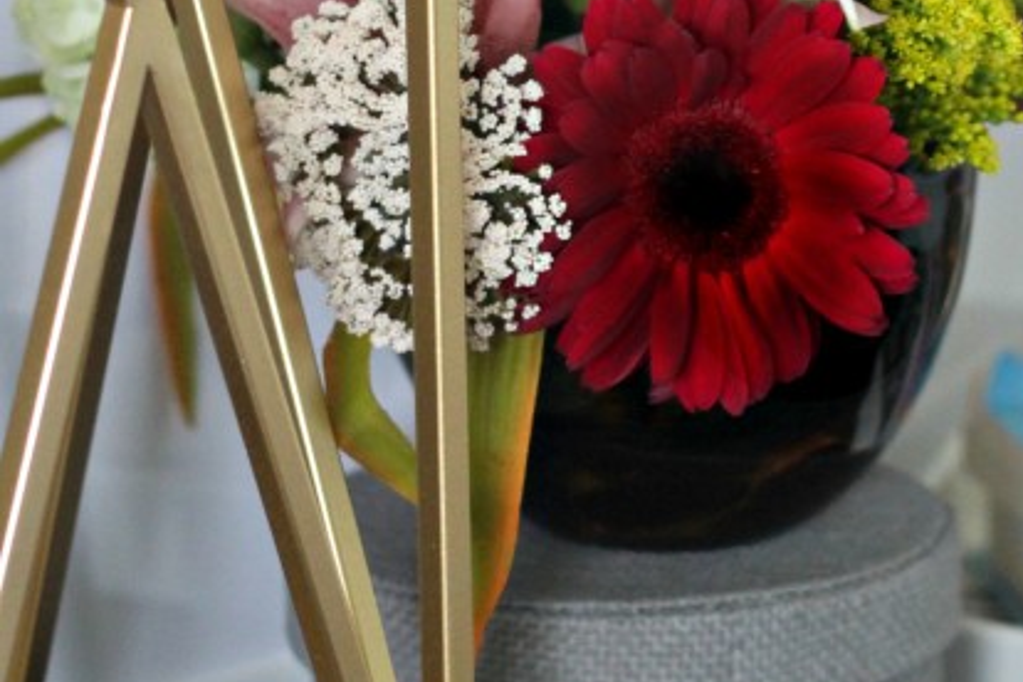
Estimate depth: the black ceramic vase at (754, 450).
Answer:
I'd estimate 100.7 cm.
